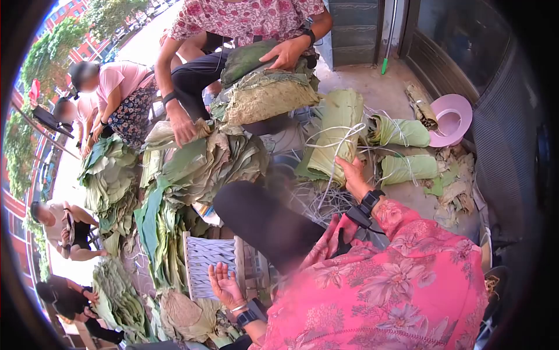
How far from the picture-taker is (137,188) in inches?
37.30

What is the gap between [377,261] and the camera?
20.7cm

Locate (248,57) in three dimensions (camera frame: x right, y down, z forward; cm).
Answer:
(-8.8, -36.5, 50.7)

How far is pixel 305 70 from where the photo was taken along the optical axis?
498 mm

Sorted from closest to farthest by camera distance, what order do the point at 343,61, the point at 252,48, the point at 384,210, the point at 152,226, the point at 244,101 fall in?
the point at 384,210 < the point at 244,101 < the point at 252,48 < the point at 152,226 < the point at 343,61

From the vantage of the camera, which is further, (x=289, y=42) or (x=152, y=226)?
(x=152, y=226)

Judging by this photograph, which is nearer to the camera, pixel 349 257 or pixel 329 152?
pixel 349 257

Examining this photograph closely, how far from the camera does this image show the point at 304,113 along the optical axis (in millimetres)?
895

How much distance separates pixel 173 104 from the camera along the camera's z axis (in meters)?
0.528

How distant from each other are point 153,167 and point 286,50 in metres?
1.031

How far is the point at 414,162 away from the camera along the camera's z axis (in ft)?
1.830

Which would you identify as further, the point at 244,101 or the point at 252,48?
the point at 252,48

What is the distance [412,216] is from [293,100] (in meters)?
0.395

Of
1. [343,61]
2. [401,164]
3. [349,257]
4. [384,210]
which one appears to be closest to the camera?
[349,257]

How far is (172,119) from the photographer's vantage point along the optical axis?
1.763 feet

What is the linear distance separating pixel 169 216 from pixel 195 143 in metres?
0.324

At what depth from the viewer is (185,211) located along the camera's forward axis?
0.683m

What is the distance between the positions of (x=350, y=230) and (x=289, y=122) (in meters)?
0.638

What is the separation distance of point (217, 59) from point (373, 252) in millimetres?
856

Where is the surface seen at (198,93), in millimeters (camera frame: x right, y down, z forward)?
(-375, -366, 766)

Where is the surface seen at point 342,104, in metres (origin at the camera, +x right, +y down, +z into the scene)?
(0.206, -0.195, 0.499)

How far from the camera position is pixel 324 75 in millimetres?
909

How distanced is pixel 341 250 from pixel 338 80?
2.831 feet
